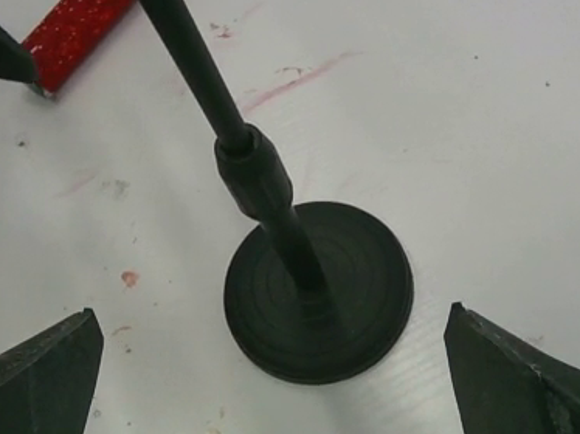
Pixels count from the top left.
How far does the arm still need to advance before the fingertips are even with the red microphone near (95, 5) in meters? 0.377 meters
I need the approach-axis distance from the fingertips to the black microphone near (318, 284). (in meters) 0.121 meters
Left/right offset of the black microphone near (318, 284) with respect to the end effector in meters? 0.019 meters right
How far across, left or right, is the red microphone near (95, 5) from the jaws in meters? 0.152 meters left
